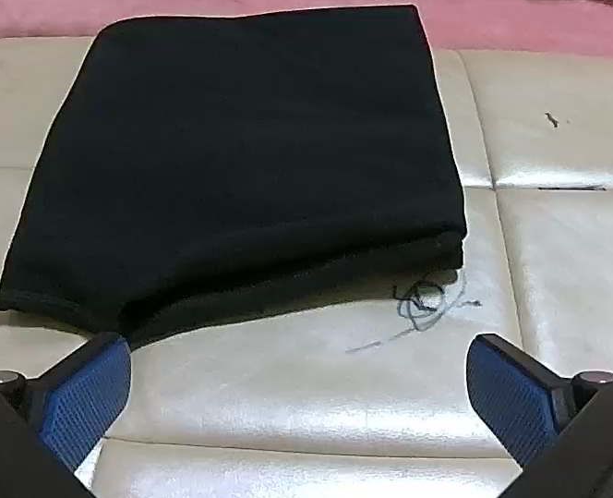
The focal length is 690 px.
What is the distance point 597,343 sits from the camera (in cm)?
32.7

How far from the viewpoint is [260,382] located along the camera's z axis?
0.32m

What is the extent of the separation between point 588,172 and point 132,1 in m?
0.37

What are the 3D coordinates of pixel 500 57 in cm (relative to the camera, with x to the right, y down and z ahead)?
(14.7, -14.2, 49.0)

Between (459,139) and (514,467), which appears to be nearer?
(514,467)

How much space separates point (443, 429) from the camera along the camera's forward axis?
0.30 m

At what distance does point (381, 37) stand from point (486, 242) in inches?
6.24

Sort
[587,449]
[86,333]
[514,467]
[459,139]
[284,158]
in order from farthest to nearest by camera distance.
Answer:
[459,139]
[284,158]
[86,333]
[514,467]
[587,449]

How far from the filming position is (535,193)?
39.7 centimetres

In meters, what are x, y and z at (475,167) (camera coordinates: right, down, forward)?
(0.104, -0.049, 0.411)

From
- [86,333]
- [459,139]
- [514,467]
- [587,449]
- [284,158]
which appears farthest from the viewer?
[459,139]

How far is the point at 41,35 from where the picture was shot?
511 mm

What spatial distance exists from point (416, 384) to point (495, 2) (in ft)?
1.15

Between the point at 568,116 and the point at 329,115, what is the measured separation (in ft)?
0.57

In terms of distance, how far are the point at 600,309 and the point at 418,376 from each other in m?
0.11

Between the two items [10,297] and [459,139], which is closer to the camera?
[10,297]

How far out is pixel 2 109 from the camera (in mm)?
445

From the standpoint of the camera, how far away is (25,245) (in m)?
0.33

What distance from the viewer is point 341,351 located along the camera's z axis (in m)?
0.33

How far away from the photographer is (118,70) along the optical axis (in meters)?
0.42

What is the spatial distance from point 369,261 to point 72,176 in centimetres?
16.5

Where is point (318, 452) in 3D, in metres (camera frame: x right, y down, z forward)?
(0.005, 0.090, 0.294)

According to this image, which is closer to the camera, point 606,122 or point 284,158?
point 284,158
